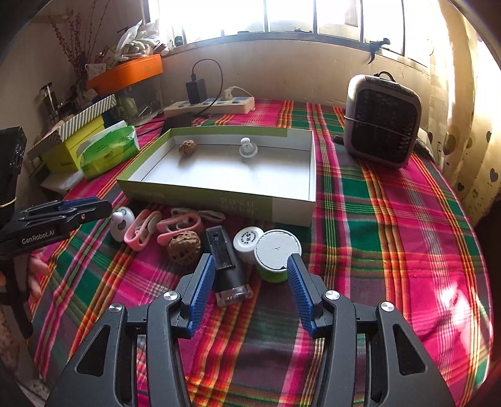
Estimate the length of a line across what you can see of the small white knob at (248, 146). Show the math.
Physical size ≈ 2.9 cm
Opposite edges: (248, 137), (248, 158)
Size in pixels = 158 − 137 = 21 px
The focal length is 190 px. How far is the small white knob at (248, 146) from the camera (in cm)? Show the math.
Depth = focal length × physical size ÷ size in pixels = 190 × 2.9 ÷ 21 = 26.2 cm
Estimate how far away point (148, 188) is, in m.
0.20
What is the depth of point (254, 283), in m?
0.15
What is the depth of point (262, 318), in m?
0.13
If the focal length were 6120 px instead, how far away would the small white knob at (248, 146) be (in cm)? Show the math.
Depth = focal length × physical size ÷ size in pixels = 6120 × 2.9 ÷ 21 = 845.1 cm
